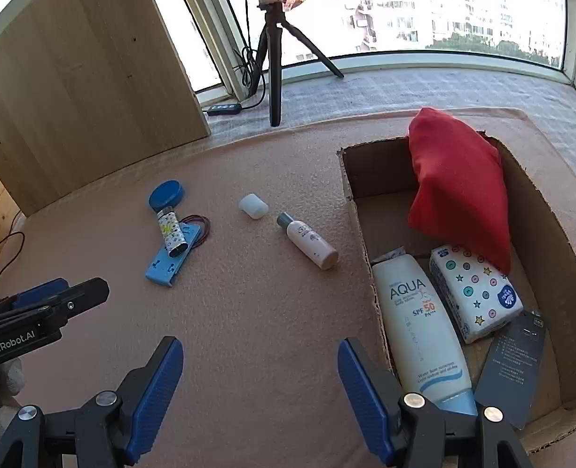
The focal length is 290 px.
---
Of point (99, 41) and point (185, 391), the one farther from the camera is point (99, 41).
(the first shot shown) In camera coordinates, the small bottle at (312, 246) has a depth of 24.9 cm.
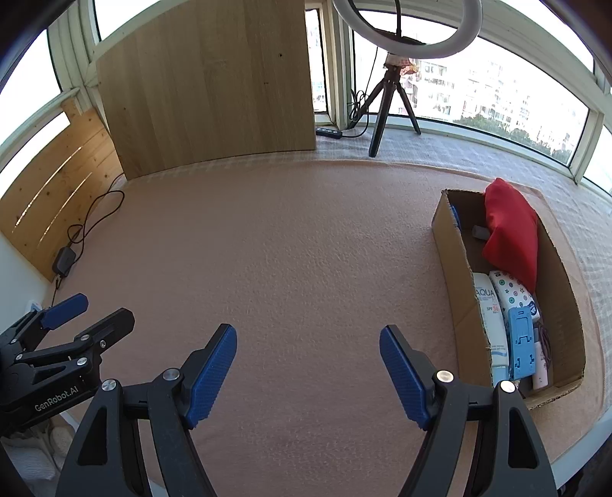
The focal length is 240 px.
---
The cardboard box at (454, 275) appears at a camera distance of 21.6 cm.
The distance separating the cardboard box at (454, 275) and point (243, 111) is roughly 45.0 cm.
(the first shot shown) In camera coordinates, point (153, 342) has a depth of 24.3 cm.
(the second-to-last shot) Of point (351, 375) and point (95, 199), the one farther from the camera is point (95, 199).
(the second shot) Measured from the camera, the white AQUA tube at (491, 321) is 17.7 cm away.
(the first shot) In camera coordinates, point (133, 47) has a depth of 32.9 cm.
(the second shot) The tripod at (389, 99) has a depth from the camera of 34.2 cm.
